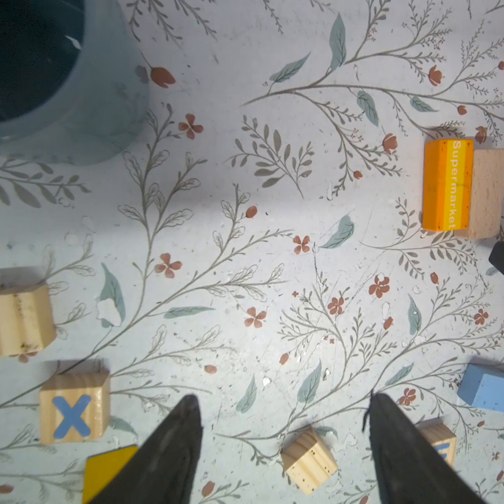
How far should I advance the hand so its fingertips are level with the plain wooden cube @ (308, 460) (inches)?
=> The plain wooden cube @ (308, 460) is 2.2 inches ahead.
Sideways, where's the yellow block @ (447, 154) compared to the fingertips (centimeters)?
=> Something like 11.0 centimeters to the right.
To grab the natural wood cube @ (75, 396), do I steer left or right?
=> left
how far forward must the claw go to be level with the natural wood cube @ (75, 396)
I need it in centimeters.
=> About 4.5 centimeters along the axis.
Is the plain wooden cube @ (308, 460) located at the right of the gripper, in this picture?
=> yes
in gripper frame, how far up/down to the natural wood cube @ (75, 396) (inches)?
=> The up/down move of the end effector in its own frame that lines it up with the natural wood cube @ (75, 396) is 1.9 inches down.
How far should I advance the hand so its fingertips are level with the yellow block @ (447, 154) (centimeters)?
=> Around 13.4 centimeters to go.
